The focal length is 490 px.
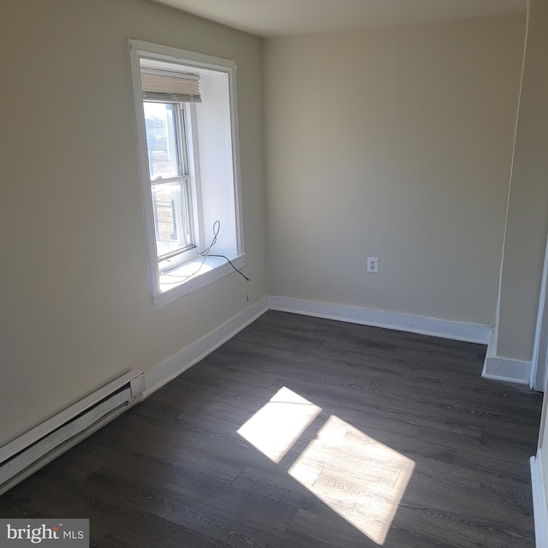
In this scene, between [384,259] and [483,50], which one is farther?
[384,259]

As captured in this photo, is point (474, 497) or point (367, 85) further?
point (367, 85)

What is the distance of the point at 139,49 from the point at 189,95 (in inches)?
27.1

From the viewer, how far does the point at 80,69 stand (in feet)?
7.18

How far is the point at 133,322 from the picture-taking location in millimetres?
2674

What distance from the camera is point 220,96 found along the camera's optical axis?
3293 millimetres

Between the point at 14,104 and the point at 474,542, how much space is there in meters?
2.42

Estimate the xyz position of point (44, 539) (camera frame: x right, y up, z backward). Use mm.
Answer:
(-869, -1005, -1844)

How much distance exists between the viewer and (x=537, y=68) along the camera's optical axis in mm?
2484

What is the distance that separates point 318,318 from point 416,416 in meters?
1.46

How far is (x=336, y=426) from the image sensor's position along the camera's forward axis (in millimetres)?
2486

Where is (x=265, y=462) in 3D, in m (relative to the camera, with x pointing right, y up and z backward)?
(-0.04, -0.87, -2.23)

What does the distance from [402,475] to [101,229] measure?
71.3 inches

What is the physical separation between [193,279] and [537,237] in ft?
6.65

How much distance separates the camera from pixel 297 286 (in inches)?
157

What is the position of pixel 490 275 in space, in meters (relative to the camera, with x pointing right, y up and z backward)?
(1.47, -0.01, -3.29)

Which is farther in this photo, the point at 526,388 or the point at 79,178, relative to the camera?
the point at 526,388

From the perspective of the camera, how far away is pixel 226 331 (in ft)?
11.6

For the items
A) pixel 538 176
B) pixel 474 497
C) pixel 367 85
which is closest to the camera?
pixel 474 497

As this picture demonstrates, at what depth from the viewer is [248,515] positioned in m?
1.93

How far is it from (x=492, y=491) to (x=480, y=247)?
5.64 feet

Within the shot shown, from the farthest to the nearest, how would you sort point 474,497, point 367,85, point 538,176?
point 367,85 → point 538,176 → point 474,497

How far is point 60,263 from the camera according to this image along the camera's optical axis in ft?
7.20
